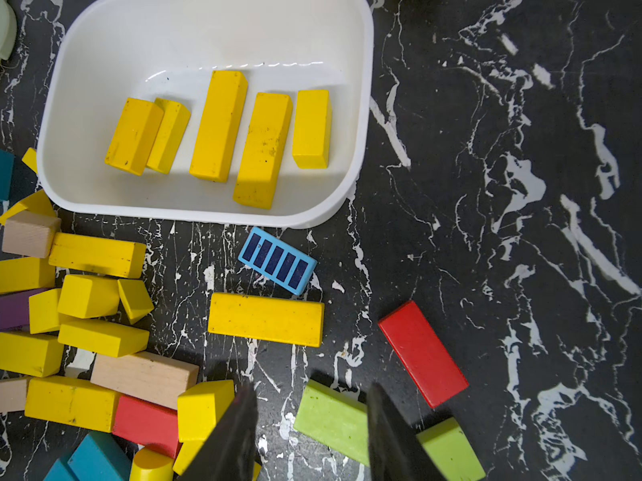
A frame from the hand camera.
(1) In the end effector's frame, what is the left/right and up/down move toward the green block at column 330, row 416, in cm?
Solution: Move 1.2 centimetres to the right and 9.7 centimetres down.
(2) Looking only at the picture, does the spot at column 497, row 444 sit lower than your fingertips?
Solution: Yes.
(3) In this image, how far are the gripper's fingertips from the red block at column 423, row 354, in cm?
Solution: That's about 11.7 centimetres.
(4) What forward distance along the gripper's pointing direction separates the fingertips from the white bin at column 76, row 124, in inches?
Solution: Roughly 6.9 inches ahead of the tips.
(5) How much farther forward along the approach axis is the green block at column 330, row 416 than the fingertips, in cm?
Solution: Approx. 5.6 centimetres.
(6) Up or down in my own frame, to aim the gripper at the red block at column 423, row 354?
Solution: In the gripper's own frame, the vertical direction toward the red block at column 423, row 354 is down.
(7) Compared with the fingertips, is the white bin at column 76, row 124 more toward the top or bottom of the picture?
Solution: The white bin at column 76, row 124 is nearer the top of the picture than the fingertips.
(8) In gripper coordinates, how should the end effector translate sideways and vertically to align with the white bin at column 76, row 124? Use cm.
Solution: Aligning the claw with the white bin at column 76, row 124 in the gripper's frame takes 19.7 centimetres to the left and 7.1 centimetres up.
